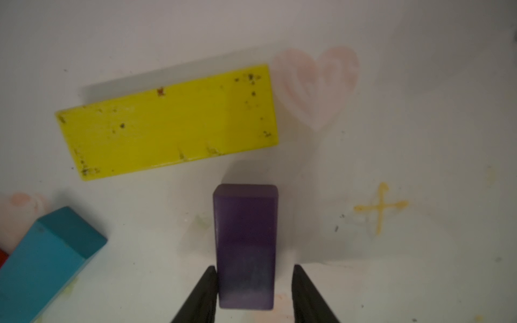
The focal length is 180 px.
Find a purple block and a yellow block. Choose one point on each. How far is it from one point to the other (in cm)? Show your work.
Purple block: pixel (245, 204), depth ≈ 7.9 cm
Yellow block: pixel (209, 117), depth ≈ 7.3 cm
Gap across the image ≈ 3.7 cm
Depth gap = 7.9 − 7.3 = 0.6 cm
Distance = √(gap across the image² + depth gap²) = √(3.7² + 0.6²) = 3.7 cm
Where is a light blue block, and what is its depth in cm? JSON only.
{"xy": [60, 243], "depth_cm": 9.2}
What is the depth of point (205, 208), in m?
0.098
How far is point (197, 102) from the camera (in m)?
0.072
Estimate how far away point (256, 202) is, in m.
0.079
